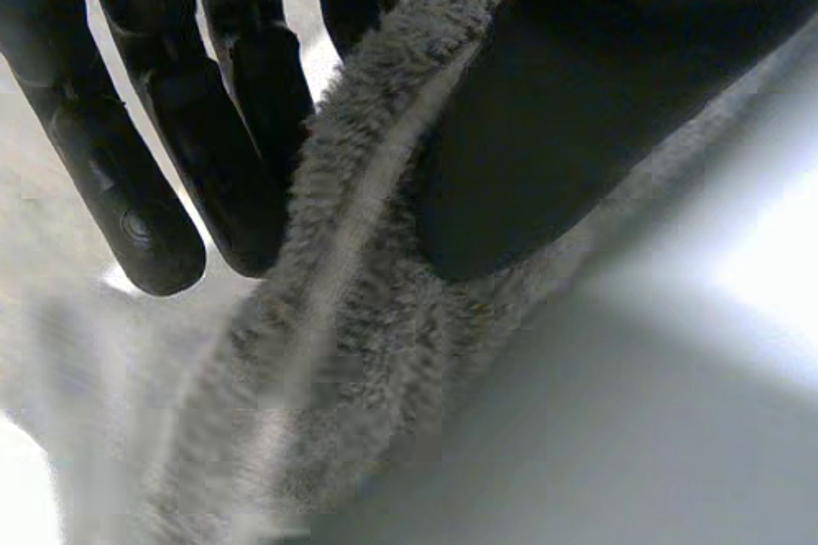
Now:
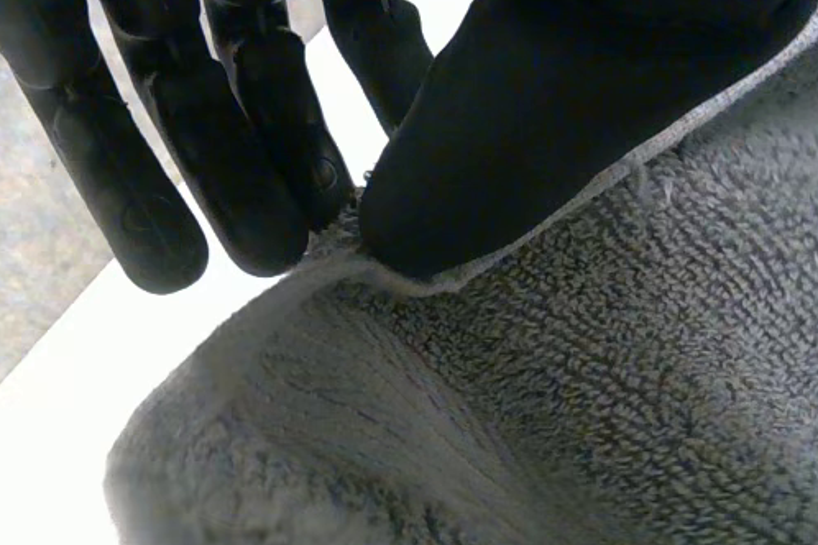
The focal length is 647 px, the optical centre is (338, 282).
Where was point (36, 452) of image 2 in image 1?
out of view
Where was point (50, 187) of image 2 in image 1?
[25, 225]
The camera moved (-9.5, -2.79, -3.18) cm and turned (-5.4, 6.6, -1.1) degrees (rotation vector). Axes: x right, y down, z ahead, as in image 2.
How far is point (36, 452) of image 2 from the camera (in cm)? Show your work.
Match in image 1: out of view, so can't triangulate
Depth ≈ 48.5 cm
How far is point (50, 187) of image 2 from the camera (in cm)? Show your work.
Match in image 1: (25, 225)
Lens distortion: small
With the camera's turn undone = (25, 225) rotated by (5.4, -6.6, 1.1) degrees = (-76, 150)
Disparity in x = -76 - 50 = -126 px
Pixels from centre = -76 - 338 = -414 px
Depth = (focal length × move right - pixels from centre × move ahead) / disparity = (647 × (-9.5) - (-414) × (-3.18)) / (-126) = (-6146.5 - 1316.52) / (-126) = -7463.02 / (-126) = 59.2 cm
